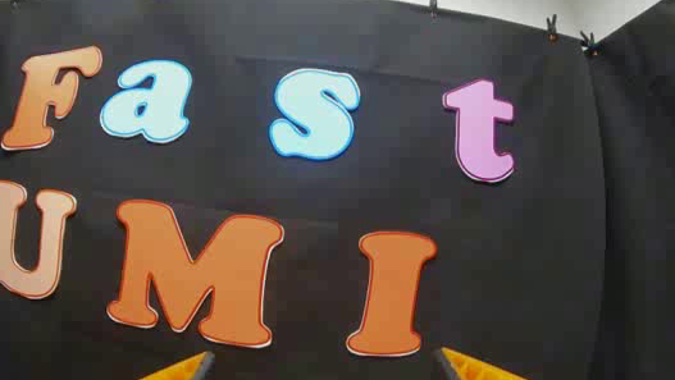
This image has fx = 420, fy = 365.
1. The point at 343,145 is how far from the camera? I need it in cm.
Roughly 90.7 centimetres.
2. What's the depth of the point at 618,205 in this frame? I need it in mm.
Roughly 866 millimetres.
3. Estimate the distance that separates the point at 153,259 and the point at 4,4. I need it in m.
Roughly 1.290 metres.
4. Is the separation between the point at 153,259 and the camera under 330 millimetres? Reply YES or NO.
NO.
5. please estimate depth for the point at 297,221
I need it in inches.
Roughly 33.7 inches.
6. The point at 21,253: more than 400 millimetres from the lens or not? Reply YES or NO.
YES.
